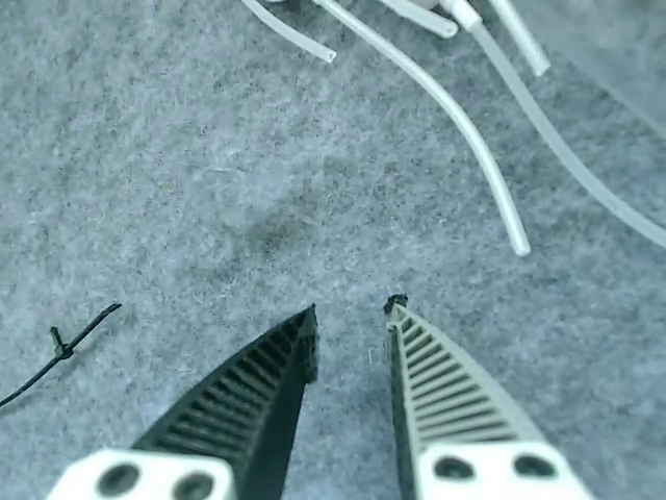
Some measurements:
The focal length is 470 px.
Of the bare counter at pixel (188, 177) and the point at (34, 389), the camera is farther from the point at (34, 389).
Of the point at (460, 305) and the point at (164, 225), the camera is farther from the point at (164, 225).
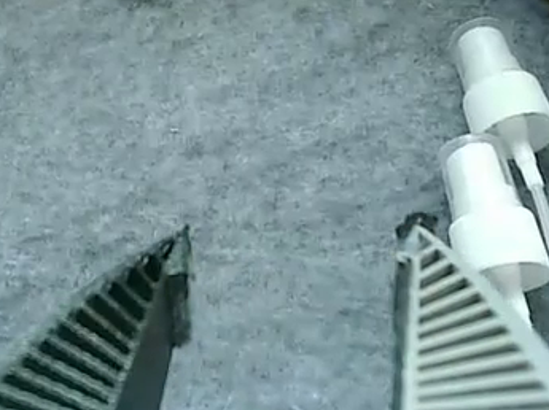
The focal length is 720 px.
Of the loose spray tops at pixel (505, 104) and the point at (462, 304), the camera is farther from the loose spray tops at pixel (505, 104).
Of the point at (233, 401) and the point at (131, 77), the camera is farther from the point at (131, 77).
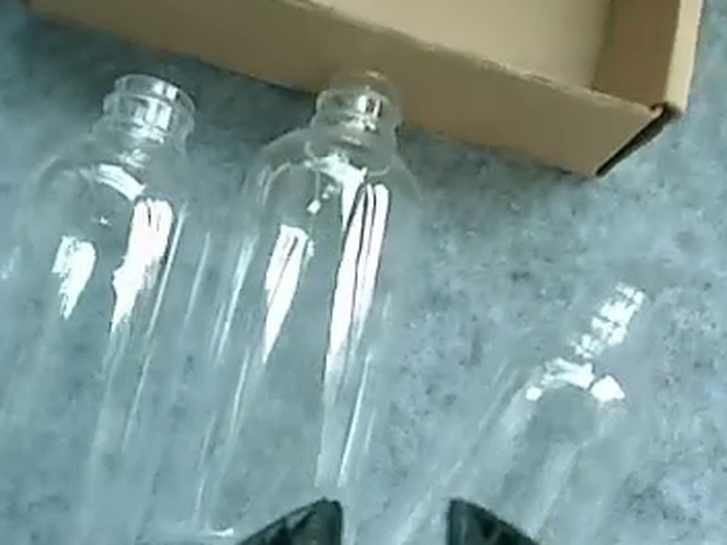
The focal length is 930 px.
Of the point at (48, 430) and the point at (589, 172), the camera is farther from the point at (589, 172).
